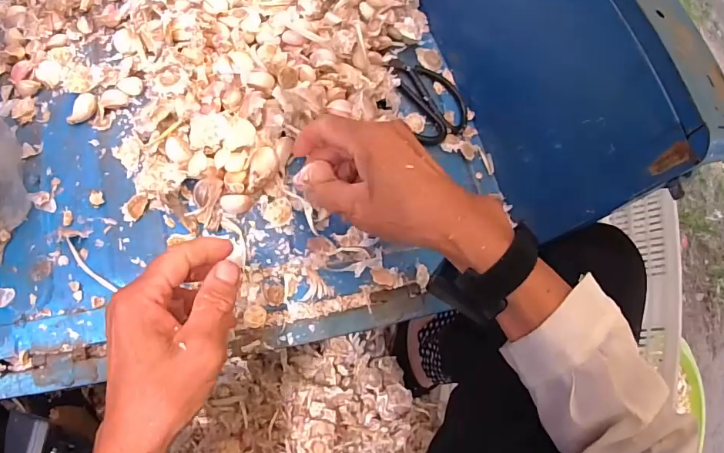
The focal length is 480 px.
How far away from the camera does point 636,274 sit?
393 mm

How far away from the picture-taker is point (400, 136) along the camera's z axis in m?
0.310

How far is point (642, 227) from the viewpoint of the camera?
83.2 centimetres

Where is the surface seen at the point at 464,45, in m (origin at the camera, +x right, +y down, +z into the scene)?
(0.123, -0.202, 0.501)

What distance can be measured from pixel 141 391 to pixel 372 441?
1.263ft

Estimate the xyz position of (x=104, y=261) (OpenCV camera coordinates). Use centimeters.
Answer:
(-19.9, 2.5, 32.9)

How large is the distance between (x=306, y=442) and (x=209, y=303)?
26.9 cm

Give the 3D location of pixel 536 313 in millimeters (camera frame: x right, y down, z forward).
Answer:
(113, 52, 284)

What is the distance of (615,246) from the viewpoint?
1.331ft

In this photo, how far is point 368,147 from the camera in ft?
1.003

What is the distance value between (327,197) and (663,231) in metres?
0.773

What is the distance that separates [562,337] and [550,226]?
0.170 m

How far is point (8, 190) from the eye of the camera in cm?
29.0

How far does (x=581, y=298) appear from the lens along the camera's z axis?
0.284m

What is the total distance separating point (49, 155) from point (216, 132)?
15.1 centimetres

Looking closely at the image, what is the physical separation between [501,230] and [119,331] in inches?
9.33

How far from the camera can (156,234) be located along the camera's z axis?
0.351m

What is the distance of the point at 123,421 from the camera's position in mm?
202
